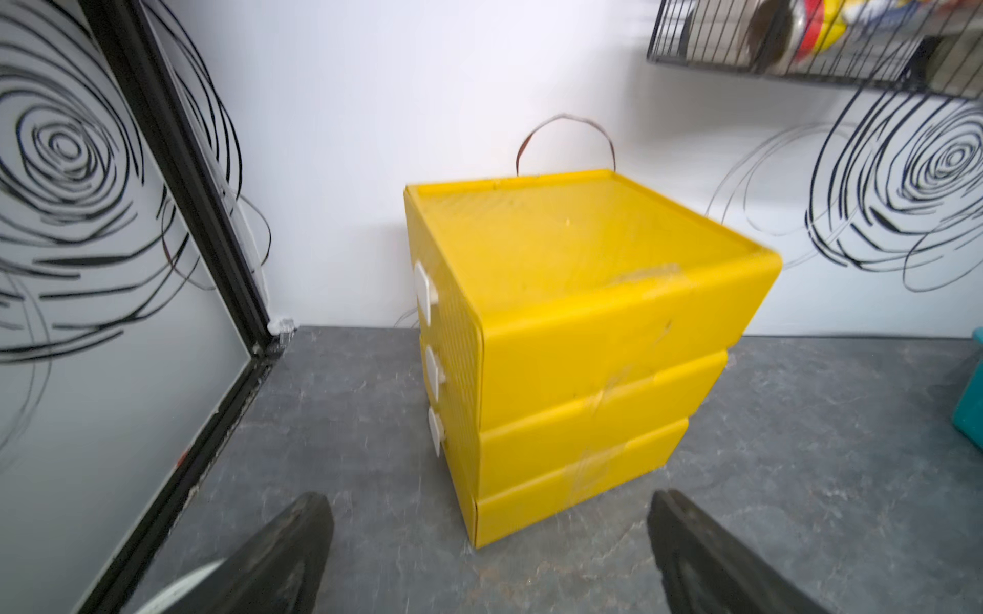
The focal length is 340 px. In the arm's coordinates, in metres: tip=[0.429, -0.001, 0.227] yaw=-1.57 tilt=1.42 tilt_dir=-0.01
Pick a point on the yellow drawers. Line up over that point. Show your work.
Yellow drawers: pixel (585, 340)
Where the gripper would land: below the picture
Gap right in the picture ≈ 0.053 m
Gap up in the picture ≈ 0.088 m
Picture right, in the arm's axes = (cos(yaw), sin(yaw)) = (cos(-1.57), sin(-1.57)) = (0.001, -1.000)
Picture up, in the arm's axes = (-sin(yaw), cos(yaw)) = (1.000, 0.001)
Move = gap right * picture right + gap up * picture up = 0.053 * (0.001, -1.000) + 0.088 * (1.000, 0.001) = (0.088, -0.053) m
New position = tip + move = (0.429, -0.001) + (0.088, -0.053) = (0.517, -0.054) m
Length of the move = sqrt(0.088^2 + (-0.053)^2) = 0.103 m
Already lined up (within 0.02 m)? 0.103 >= 0.02, so no
